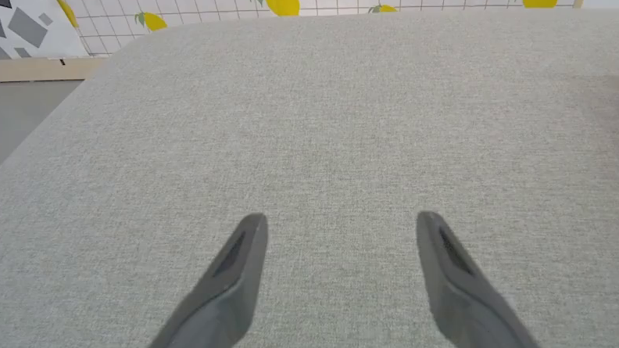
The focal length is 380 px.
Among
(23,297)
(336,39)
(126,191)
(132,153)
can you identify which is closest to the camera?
(23,297)

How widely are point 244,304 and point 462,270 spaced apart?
5.0cm

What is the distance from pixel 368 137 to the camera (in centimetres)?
27.0

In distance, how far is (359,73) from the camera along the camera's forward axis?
33.2cm

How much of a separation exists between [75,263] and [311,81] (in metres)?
0.22

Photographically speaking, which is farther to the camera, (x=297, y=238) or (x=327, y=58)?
(x=327, y=58)

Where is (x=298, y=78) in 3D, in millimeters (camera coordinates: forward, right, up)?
(338, -9, 83)

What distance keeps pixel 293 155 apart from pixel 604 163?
19.9 cm

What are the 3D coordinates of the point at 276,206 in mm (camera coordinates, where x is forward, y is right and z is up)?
(237, -20, -20)

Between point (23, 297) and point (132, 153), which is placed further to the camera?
point (132, 153)

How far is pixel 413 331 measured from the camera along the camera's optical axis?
6.98 inches

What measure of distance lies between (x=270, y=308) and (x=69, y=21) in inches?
45.54

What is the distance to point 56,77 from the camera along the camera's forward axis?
1.19 meters

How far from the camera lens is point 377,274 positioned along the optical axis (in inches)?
7.81

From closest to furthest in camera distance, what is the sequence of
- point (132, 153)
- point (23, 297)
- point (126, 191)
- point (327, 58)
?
point (23, 297), point (126, 191), point (132, 153), point (327, 58)

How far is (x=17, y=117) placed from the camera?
1.09m

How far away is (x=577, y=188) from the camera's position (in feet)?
0.71

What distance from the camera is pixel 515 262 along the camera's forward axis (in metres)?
0.19

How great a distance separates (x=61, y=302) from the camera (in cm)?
21.1

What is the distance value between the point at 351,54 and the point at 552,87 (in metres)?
0.17

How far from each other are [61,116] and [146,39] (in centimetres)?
16.6

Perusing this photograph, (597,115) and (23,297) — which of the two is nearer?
(23,297)

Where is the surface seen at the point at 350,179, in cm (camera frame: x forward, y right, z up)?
(24.5, 2.6, -0.3)
